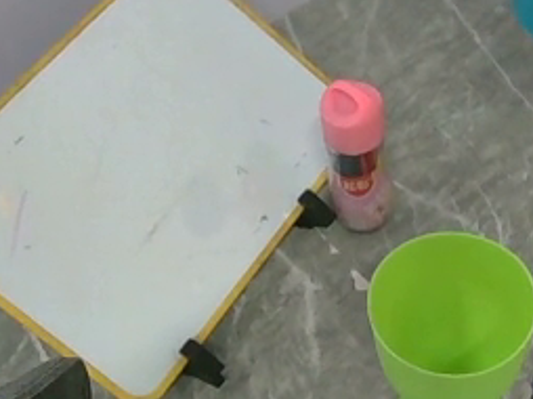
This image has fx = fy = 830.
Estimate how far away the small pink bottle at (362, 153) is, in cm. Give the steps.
Actual size ≈ 3.6 cm
Edge pixels: (329, 157), (381, 152)
Size in the image = √((381 − 329)² + (157 − 152)²) = 52 px
Depth = focal length × actual size ÷ size in the image = 830 × 3.6 ÷ 52 = 57.5 cm
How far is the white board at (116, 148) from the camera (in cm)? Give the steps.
Actual size ≈ 20.6 cm
Edge pixels: (27, 78), (260, 261)
Size in the image = √((260 − 27)² + (261 − 78)²) = 296 px
Depth = focal length × actual size ÷ size in the image = 830 × 20.6 ÷ 296 = 57.8 cm
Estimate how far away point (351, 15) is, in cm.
77.1
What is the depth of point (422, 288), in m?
0.454
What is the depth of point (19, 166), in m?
0.555
